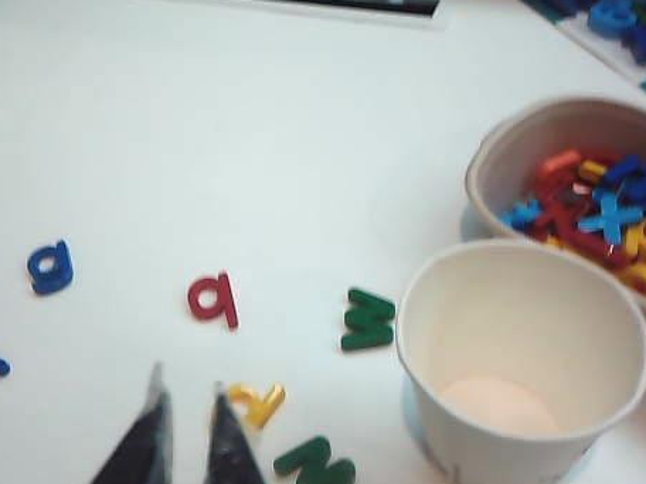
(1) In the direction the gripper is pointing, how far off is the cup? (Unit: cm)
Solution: 11.7 cm
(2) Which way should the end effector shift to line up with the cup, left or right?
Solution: Right
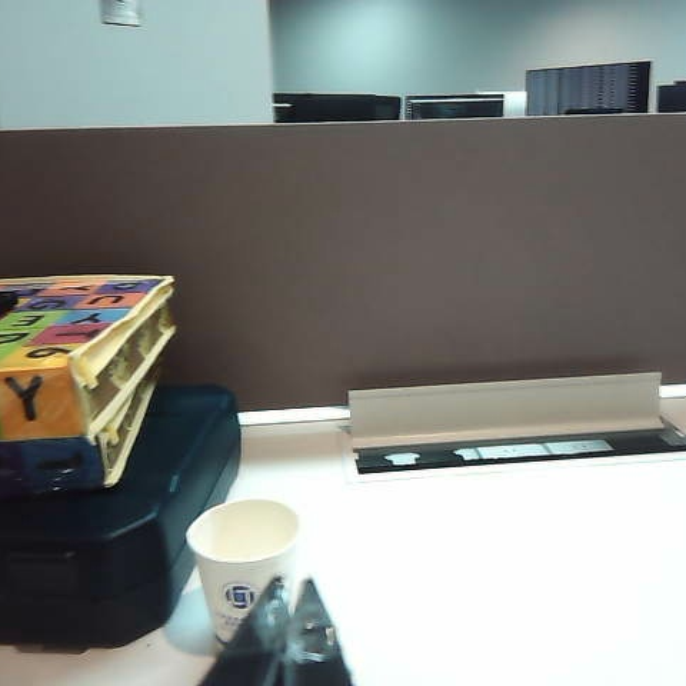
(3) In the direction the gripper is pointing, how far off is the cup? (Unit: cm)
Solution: 21.7 cm
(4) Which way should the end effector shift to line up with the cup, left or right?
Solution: Left
